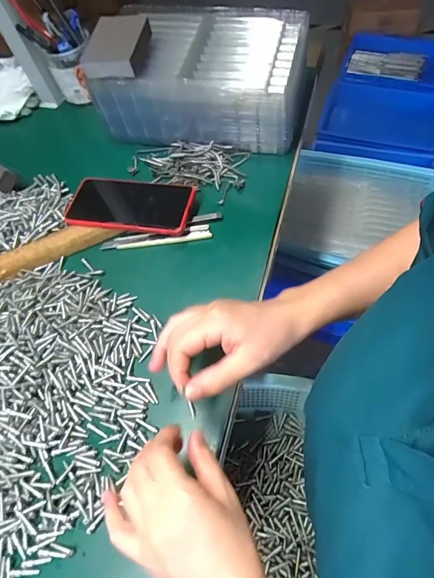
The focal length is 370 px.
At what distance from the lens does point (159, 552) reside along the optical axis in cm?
24.4

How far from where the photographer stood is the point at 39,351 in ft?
1.299

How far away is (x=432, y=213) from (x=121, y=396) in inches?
13.35

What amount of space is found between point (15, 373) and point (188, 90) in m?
0.384

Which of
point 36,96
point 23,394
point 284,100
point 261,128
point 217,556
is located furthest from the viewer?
point 36,96

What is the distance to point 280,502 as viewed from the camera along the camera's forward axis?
0.426 meters

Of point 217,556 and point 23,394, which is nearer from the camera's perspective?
point 217,556

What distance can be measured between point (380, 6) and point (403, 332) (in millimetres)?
1658

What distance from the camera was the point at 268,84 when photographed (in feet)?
1.475

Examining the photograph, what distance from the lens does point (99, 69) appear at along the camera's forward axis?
463 mm

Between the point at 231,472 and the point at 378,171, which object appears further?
the point at 378,171

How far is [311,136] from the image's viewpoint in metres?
1.433

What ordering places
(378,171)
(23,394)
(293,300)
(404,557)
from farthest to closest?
(378,171) > (23,394) > (293,300) > (404,557)

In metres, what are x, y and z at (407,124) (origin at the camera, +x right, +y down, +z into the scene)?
(0.622, -0.538, 1.189)

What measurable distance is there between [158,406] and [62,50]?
0.512 m

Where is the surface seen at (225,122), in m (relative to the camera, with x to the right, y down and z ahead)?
(0.012, -0.222, 0.490)

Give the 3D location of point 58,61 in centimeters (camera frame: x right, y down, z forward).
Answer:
(-23.0, -33.2, 53.9)

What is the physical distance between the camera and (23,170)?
69.7 cm

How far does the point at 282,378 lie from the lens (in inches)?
17.83

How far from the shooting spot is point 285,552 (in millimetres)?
408

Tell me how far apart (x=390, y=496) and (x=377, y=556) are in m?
0.032

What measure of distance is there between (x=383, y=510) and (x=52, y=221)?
46.7 cm
